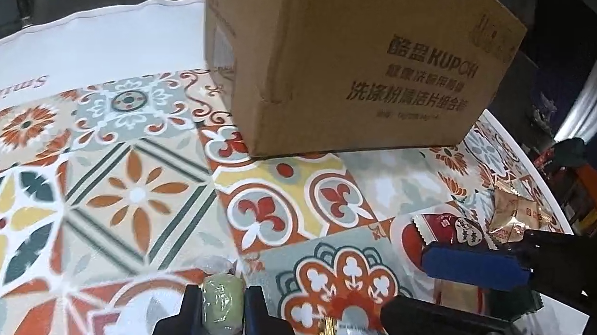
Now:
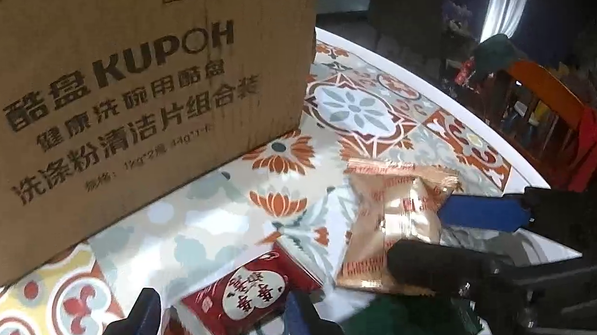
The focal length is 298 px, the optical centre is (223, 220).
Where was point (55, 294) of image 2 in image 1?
[312, 181]
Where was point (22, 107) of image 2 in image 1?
[400, 43]
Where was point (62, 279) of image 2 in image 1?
[317, 172]
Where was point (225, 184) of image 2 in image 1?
[424, 160]
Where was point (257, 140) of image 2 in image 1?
[441, 142]
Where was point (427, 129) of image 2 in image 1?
[521, 183]
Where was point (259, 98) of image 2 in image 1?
[460, 115]
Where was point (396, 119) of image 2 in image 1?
[506, 168]
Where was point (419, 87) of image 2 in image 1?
[518, 154]
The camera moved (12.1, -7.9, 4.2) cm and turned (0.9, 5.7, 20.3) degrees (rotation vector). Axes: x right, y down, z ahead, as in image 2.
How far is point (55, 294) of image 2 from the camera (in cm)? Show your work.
In image 1: (312, 181)
Lens distortion: too large to triangulate
Depth by eye ≈ 14.4 cm
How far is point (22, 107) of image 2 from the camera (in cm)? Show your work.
In image 1: (400, 43)
Lens distortion: too large to triangulate
Depth by eye ≈ 8.7 cm
